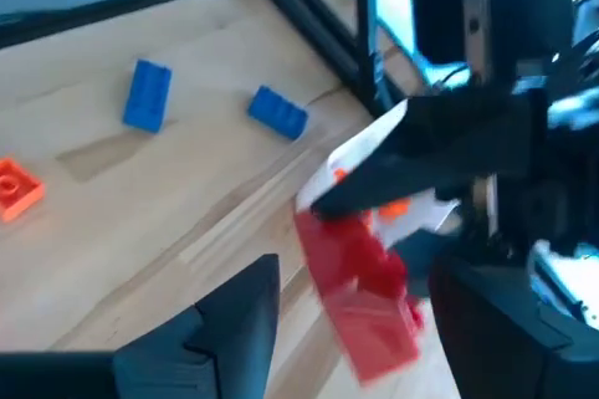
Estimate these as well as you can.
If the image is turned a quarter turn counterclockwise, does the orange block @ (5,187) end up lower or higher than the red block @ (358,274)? Lower
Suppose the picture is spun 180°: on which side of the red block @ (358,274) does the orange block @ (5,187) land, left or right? Right
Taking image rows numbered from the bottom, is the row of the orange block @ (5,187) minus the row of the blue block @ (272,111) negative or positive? Negative
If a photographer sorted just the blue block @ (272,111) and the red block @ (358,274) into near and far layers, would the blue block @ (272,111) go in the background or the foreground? The background
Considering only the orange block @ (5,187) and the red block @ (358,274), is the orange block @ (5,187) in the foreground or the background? The background
